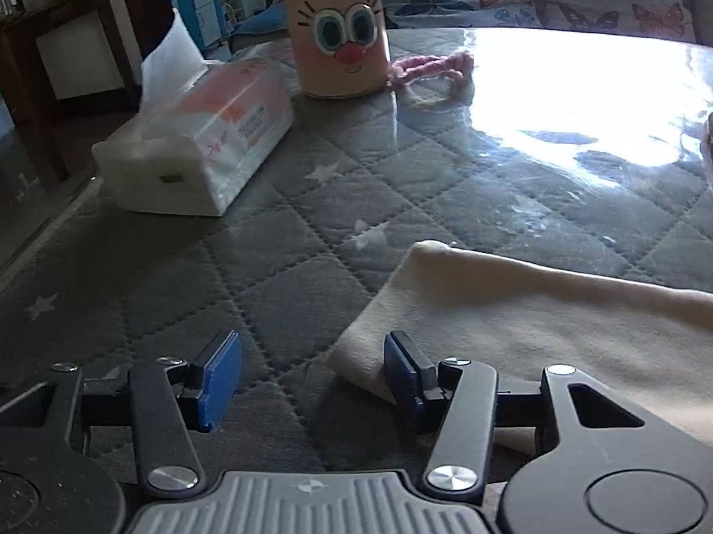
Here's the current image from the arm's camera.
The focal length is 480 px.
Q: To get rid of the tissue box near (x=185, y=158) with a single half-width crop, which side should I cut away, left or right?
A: left
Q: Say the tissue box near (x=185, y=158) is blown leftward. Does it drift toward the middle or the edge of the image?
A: the edge
